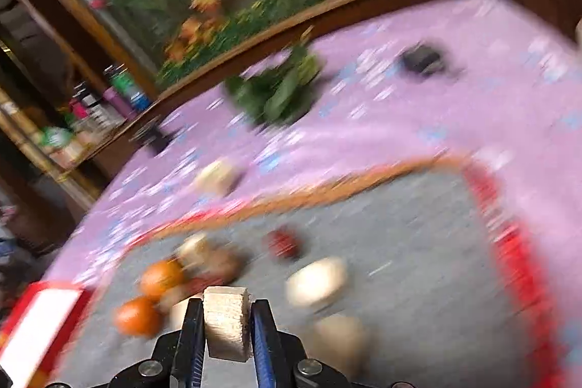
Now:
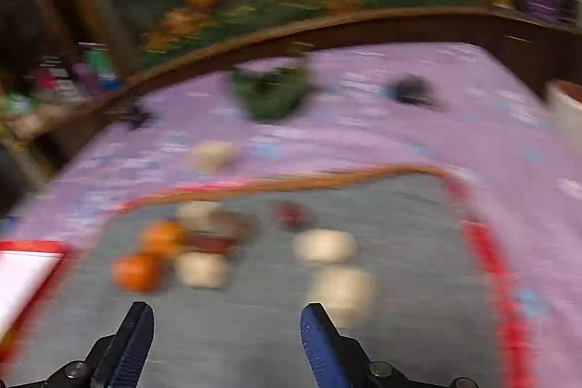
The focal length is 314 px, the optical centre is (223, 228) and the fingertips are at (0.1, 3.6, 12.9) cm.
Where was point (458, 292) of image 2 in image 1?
[474, 316]
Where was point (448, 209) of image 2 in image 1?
[467, 207]
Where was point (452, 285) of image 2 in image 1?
[468, 307]
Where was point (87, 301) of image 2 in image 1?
[99, 344]
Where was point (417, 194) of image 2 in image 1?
[429, 193]
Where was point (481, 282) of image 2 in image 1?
[503, 298]
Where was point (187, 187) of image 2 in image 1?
[191, 215]
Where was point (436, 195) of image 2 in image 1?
[452, 191]
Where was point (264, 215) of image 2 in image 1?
[260, 244]
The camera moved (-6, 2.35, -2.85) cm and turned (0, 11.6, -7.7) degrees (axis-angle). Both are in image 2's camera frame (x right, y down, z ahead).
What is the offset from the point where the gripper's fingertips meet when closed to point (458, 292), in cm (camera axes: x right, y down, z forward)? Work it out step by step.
Match in image 1: (474, 316)
Lens distortion: too large to triangulate
Depth: about 15.3 cm
Right of the camera: about 14.7 cm
Down from the camera: about 4.0 cm
Offset = (right, down, depth) - fingertips = (14.7, 4.0, 15.3) - (0.1, 3.6, 12.9) = (14.6, 0.4, 2.4) cm
If I closed now, would that point be between the fingertips? no
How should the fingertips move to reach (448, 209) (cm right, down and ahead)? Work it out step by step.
Match in image 1: (467, 207)
Lens distortion: too large to triangulate
Depth: about 19.2 cm
Right of the camera: about 17.0 cm
Down from the camera: about -1.4 cm
Offset = (right, down, depth) - fingertips = (17.0, -1.4, 19.2) - (0.1, 3.6, 12.9) = (16.9, -5.0, 6.3) cm
If I closed now, would that point be between the fingertips? no
